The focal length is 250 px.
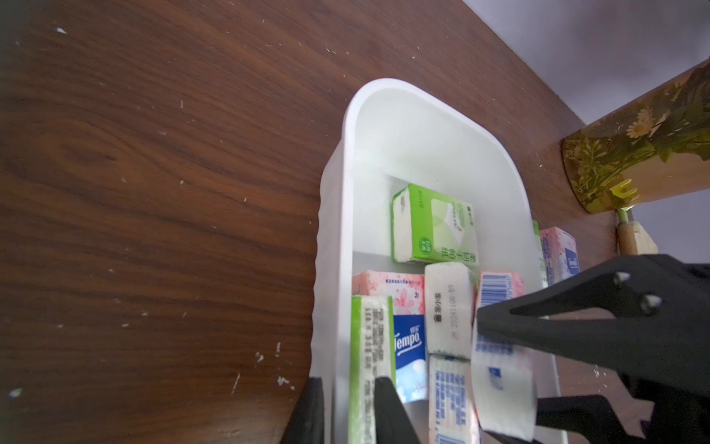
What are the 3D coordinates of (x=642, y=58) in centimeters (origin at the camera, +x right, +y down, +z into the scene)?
(48.8, -29.1, 42.5)

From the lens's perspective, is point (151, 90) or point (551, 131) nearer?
point (151, 90)

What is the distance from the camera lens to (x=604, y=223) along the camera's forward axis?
467 millimetres

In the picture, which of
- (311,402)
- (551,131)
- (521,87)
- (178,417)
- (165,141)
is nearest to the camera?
(311,402)

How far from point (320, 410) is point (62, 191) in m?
0.15

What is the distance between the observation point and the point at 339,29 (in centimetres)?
22.6

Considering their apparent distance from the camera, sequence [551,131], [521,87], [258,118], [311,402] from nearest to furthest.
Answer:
[311,402], [258,118], [521,87], [551,131]

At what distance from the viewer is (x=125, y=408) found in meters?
0.11

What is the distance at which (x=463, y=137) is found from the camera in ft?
0.60

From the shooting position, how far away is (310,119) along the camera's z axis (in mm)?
190

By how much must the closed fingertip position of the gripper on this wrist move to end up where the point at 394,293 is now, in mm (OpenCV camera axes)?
(23, -21, 53)

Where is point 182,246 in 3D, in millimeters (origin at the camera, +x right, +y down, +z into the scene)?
(-92, 3, 133)

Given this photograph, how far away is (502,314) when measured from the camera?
126 millimetres

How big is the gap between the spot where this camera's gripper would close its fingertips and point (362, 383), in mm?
7

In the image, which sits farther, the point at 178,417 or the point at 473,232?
the point at 473,232

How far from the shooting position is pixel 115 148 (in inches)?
4.98

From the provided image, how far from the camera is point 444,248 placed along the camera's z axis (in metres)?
0.18

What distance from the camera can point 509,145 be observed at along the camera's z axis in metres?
0.34

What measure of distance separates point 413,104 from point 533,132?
34.6 cm

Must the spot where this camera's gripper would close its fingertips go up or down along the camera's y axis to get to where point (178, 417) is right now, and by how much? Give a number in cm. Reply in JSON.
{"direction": "down", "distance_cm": 2.8}

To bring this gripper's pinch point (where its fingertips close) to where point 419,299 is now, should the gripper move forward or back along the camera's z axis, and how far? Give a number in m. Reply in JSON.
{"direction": "forward", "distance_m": 0.062}

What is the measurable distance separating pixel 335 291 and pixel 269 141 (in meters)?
0.12

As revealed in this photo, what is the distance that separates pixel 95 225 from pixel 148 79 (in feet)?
0.27

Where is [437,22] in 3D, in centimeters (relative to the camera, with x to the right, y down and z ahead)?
(10.4, -25.8, 31.6)

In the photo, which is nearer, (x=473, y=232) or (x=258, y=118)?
(x=258, y=118)

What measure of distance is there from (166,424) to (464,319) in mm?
158

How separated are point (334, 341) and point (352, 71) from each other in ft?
0.72
